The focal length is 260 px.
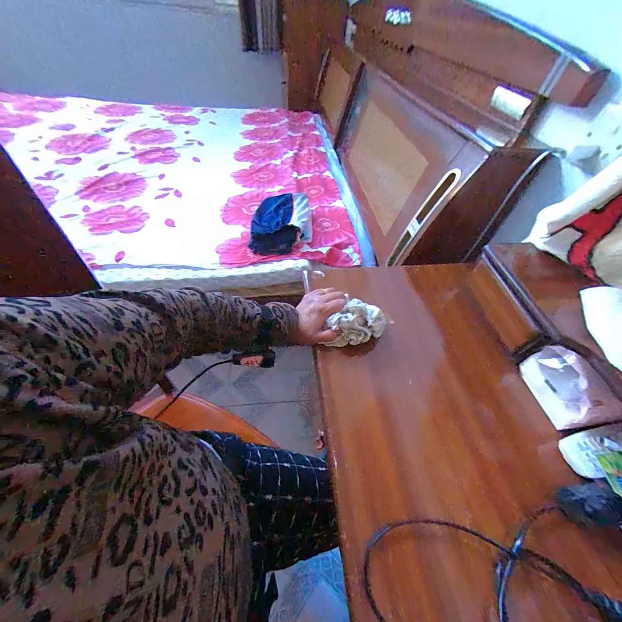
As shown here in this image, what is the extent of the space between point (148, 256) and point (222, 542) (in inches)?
35.87

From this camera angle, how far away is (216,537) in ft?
0.733

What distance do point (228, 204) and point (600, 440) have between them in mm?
1182

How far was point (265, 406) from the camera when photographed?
3.394ft

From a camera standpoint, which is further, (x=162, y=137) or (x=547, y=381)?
(x=162, y=137)

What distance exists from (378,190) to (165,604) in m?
1.481

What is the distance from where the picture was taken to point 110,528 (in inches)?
6.49

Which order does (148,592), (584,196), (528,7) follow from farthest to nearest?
(528,7)
(584,196)
(148,592)

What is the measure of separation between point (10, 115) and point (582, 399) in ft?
8.089

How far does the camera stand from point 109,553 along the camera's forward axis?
0.527 feet

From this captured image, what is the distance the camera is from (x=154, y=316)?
275 mm

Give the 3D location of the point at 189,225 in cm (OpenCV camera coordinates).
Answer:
(-45.9, -32.2, 98.6)

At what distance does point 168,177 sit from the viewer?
45.61 inches

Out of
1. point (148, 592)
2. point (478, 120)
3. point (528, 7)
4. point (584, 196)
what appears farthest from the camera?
point (528, 7)

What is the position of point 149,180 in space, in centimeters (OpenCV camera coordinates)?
(-70.8, -57.1, 114.7)

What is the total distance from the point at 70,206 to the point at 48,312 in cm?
114.3

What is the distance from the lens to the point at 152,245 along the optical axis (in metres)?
0.919

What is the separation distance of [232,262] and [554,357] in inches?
31.94

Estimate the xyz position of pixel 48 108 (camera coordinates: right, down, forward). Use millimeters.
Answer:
(-1456, -1123, 1449)

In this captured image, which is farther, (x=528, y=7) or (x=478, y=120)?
(x=528, y=7)

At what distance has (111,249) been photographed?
2.912ft

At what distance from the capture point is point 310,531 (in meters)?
0.426

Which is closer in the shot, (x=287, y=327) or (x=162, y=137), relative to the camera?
(x=287, y=327)
